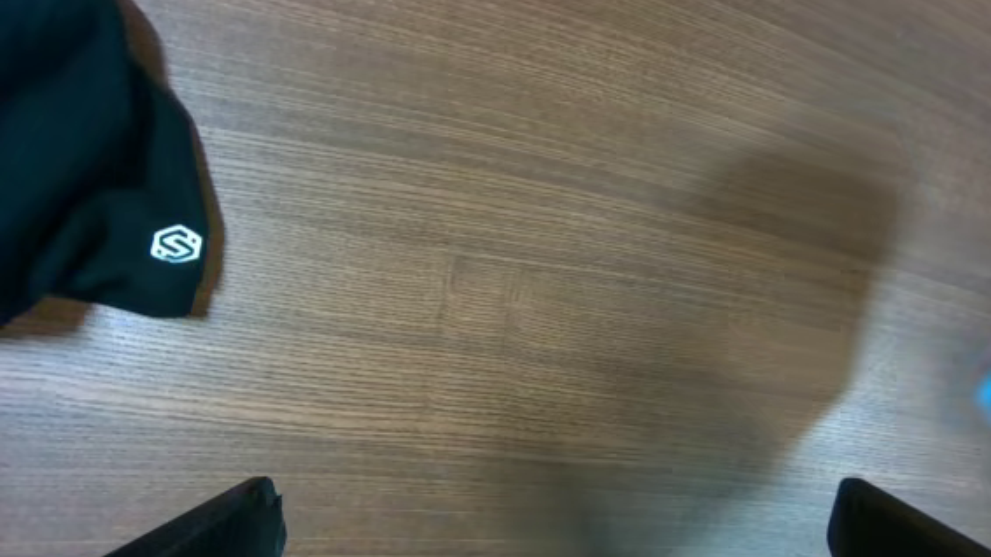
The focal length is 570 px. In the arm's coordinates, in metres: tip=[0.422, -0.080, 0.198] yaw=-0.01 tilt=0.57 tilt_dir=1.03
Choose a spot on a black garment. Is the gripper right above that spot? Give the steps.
Black garment: at (98, 172)
Where the gripper would land: (432, 382)
Error right in the picture ≈ -0.140 m
Error up in the picture ≈ 0.091 m
Picture right, in the arm's axes = (cos(yaw), sin(yaw)) = (cos(-0.01), sin(-0.01)) = (1.000, -0.010)
Picture up, in the arm's axes = (-sin(yaw), cos(yaw)) = (0.010, 1.000)
Move = error right × picture right + error up × picture up = -0.140 × (1.000, -0.010) + 0.091 × (0.010, 1.000) = (-0.139, 0.092) m
Goal = tip + move = (0.422, -0.080) + (-0.139, 0.092) = (0.283, 0.012) m
Distance to move = √((-0.139)² + 0.092²) = 0.167 m
Lined up (within 0.02 m)? 0.167 ≥ 0.02, so no
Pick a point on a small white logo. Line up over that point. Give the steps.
Small white logo: at (177, 242)
Where the gripper would land: (432, 382)
Error right in the picture ≈ -0.113 m
Error up in the picture ≈ 0.064 m
Picture right, in the arm's axes = (cos(yaw), sin(yaw)) = (cos(-0.01), sin(-0.01)) = (1.000, -0.010)
Picture up, in the arm's axes = (-sin(yaw), cos(yaw)) = (0.010, 1.000)
Move = error right × picture right + error up × picture up = -0.113 × (1.000, -0.010) + 0.064 × (0.010, 1.000) = (-0.112, 0.065) m
Goal = tip + move = (0.422, -0.080) + (-0.112, 0.065) = (0.310, -0.015) m
Distance to move = √((-0.112)² + 0.065²) = 0.129 m
Already lined up (within 0.02 m)? 0.129 ≥ 0.02, so no
